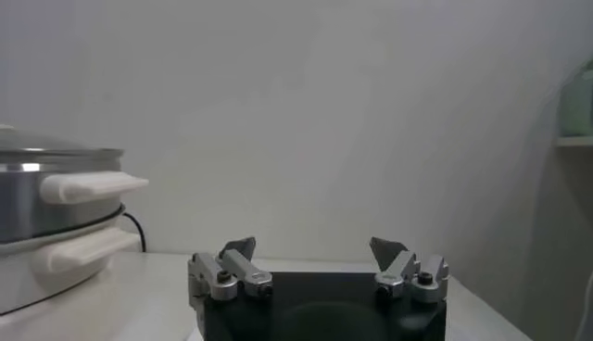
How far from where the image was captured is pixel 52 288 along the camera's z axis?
267 mm

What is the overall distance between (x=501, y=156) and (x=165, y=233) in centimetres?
72.0

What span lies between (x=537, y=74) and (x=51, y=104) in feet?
3.298

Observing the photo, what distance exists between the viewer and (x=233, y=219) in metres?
0.638

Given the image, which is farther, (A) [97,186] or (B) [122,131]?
(B) [122,131]

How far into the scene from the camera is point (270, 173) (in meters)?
0.629

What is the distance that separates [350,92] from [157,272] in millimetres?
499

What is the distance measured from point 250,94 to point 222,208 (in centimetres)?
24.4

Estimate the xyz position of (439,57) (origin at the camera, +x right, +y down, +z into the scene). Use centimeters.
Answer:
(27.8, -22.6, 60.0)

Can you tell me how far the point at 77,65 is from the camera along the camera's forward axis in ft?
2.039

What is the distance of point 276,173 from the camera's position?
0.628m

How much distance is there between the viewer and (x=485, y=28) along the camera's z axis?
23.32 inches

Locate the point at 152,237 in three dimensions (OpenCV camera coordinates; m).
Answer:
(-0.315, 0.140, 0.644)

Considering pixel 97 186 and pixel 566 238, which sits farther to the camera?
pixel 566 238

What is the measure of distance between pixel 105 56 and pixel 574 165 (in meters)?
0.990

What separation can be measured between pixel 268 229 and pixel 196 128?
257mm

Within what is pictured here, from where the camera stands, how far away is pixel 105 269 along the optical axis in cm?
34.2

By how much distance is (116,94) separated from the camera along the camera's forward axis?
626 millimetres

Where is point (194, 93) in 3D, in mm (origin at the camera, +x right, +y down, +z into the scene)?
(-216, -161, 619)

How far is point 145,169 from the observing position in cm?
63.4
